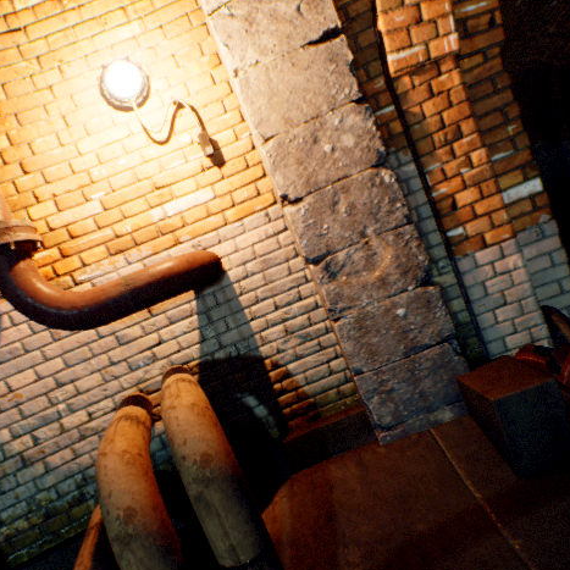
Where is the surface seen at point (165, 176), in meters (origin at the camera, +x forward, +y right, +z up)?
(2.52, -0.78, 0.69)

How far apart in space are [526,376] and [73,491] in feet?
9.02

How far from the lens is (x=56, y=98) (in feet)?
7.94

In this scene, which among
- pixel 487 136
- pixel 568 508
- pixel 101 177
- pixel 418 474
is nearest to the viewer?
pixel 568 508

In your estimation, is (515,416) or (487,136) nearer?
(515,416)

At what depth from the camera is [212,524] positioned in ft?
4.29

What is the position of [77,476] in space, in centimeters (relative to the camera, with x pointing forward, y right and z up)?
(227, -133, -122)

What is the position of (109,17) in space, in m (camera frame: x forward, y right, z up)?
(2.49, -1.10, 1.64)

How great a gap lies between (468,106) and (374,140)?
0.57 metres

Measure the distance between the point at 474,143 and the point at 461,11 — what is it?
0.77 metres

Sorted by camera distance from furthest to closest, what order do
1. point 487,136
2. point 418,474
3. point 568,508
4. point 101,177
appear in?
1. point 487,136
2. point 101,177
3. point 418,474
4. point 568,508

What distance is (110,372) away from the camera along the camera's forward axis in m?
2.38

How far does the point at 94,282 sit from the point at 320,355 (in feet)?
5.09

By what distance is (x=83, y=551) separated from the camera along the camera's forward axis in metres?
1.52

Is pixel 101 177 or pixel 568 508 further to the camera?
pixel 101 177

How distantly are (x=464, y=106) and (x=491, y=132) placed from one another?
11.3 inches

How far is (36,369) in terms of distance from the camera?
2.26m

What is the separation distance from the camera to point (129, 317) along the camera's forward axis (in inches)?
96.1

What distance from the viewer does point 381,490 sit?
2.25 meters

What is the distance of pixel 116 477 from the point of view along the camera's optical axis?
133cm

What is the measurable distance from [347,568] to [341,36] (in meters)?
2.92

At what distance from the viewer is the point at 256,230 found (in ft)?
8.53
